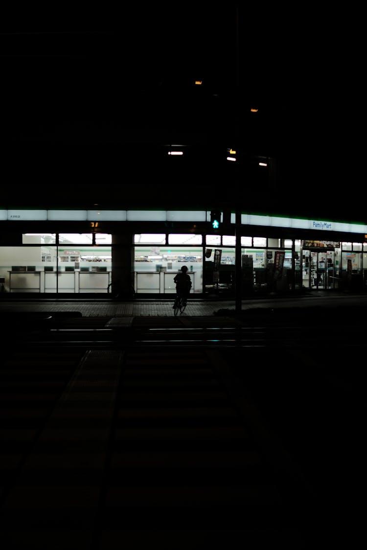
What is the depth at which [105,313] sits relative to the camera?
16.2m

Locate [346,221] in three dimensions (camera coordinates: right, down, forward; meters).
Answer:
(11.33, -3.74, 27.52)

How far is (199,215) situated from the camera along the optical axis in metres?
21.5

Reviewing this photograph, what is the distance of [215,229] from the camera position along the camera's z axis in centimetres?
1534

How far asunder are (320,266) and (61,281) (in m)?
17.1

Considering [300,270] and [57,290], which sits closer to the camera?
[57,290]

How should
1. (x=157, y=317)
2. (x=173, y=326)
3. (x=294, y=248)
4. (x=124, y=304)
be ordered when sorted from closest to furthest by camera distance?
(x=173, y=326)
(x=157, y=317)
(x=124, y=304)
(x=294, y=248)

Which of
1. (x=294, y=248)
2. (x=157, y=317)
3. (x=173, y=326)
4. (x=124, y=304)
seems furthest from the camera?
(x=294, y=248)

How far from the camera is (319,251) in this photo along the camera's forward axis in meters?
26.8

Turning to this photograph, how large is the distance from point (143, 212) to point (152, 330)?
450 inches

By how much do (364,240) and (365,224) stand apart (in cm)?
129

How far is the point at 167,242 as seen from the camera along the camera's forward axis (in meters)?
21.3

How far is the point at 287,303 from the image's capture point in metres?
20.8

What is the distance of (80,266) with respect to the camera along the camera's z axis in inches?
849

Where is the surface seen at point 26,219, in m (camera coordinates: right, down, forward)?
(-8.33, -2.96, 21.03)

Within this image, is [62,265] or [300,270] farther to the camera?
[300,270]

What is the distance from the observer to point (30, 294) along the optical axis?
70.3 ft

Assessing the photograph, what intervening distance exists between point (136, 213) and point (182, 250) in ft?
10.5

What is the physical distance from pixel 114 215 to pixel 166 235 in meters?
2.95

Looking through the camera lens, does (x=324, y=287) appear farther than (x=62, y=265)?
Yes

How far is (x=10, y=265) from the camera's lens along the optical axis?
21172 mm

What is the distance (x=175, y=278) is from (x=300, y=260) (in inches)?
534

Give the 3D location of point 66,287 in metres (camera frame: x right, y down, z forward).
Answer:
(-6.38, 0.69, 21.56)
